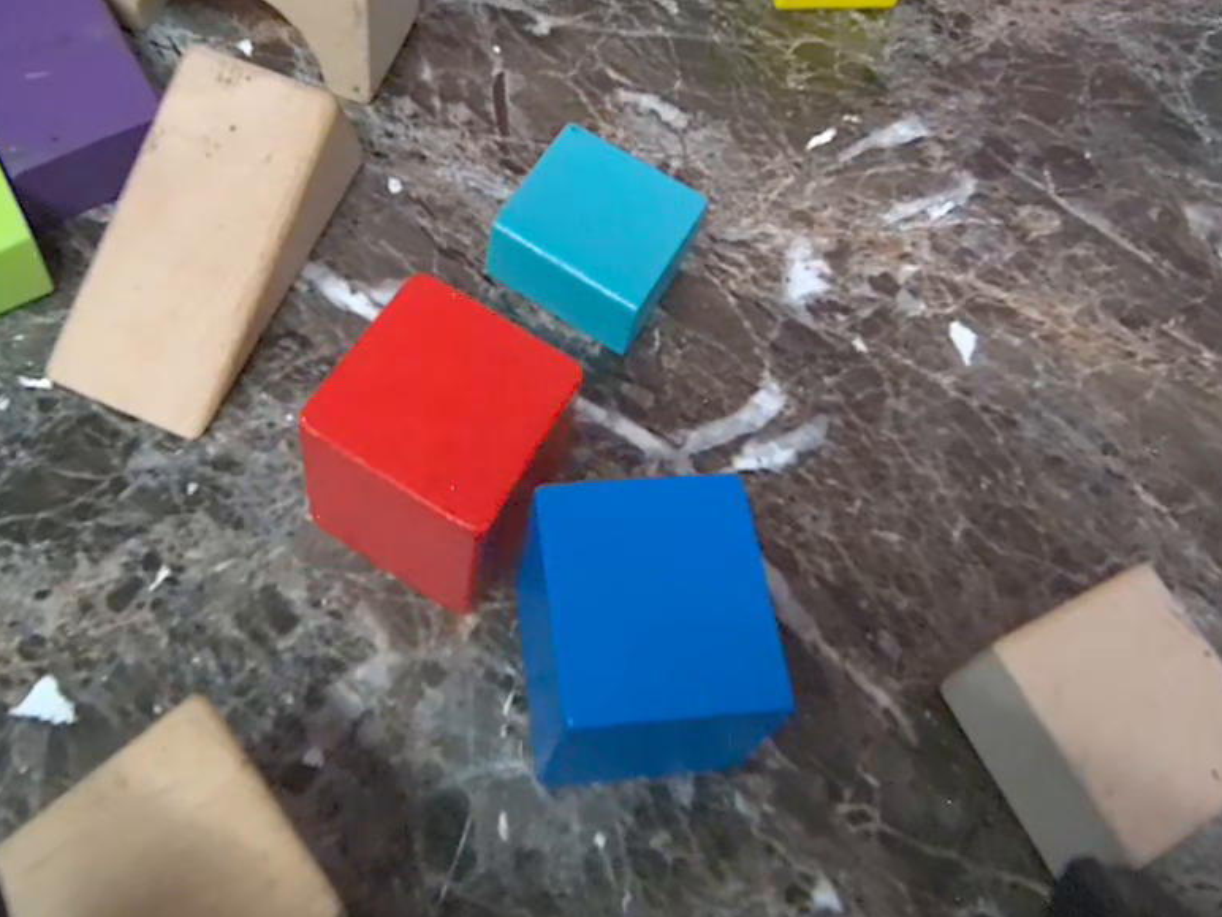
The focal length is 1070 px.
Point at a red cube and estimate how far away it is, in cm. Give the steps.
Pixel: (444, 417)
Edges: (333, 374), (529, 496)
Span in the image = sqrt((529 - 333)^2 + (496 - 374)^2) = 231 px
True span ≈ 3.1 cm
Depth = focal length * true span / span in the image = 1070 * 3.1 / 231 = 14.4 cm
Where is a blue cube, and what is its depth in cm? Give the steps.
Pixel: (600, 219)
Edges: (518, 191), (669, 281)
Span in the image = sqrt((669 - 518)^2 + (281 - 191)^2) = 176 px
True span ≈ 3.0 cm
Depth = focal length * true span / span in the image = 1070 * 3.0 / 176 = 18.2 cm
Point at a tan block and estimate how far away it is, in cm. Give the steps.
Pixel: (1118, 734)
Edges: (1005, 798), (1216, 655)
Span in the image = sqrt((1216 - 1005)^2 + (798 - 655)^2) = 255 px
True span ≈ 3.4 cm
Depth = focal length * true span / span in the image = 1070 * 3.4 / 255 = 14.3 cm
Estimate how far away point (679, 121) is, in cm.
22.1
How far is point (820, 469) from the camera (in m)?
0.181
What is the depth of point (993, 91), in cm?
23.4
